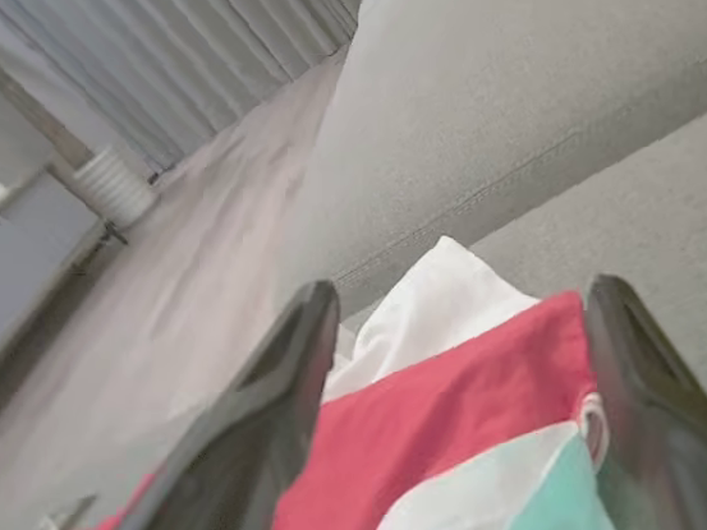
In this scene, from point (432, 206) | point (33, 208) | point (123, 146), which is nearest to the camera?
point (432, 206)

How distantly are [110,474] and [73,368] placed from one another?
188.4cm

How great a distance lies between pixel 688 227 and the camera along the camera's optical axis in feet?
0.751

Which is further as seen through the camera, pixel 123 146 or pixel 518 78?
pixel 123 146

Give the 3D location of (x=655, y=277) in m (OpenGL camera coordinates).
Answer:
(0.111, -0.005, -0.220)

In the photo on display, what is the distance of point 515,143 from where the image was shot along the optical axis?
0.468 m

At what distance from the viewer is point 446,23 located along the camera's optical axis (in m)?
0.745

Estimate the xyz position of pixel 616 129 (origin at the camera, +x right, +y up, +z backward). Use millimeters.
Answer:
(187, 97, -426)

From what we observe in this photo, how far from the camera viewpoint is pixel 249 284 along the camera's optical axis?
1.675m

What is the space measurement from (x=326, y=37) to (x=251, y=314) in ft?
8.016

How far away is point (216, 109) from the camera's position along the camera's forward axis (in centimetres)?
387.0

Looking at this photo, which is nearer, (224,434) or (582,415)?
(224,434)

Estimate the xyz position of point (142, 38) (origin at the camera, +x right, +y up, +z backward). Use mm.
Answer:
(-1153, 1258, -3677)

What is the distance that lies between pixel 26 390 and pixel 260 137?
1402mm

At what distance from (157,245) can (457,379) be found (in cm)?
264.6

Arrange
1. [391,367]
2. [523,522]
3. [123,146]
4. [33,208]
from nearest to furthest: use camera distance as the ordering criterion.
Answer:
[523,522]
[391,367]
[33,208]
[123,146]

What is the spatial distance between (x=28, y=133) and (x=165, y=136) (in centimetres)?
80.6

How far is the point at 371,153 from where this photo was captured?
0.604 meters

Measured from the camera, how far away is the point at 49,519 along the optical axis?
1.461 ft

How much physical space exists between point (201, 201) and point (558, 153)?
2511 mm

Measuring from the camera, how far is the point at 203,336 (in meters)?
1.618

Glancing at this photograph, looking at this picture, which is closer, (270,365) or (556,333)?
(270,365)

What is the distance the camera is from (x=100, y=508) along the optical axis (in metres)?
0.393
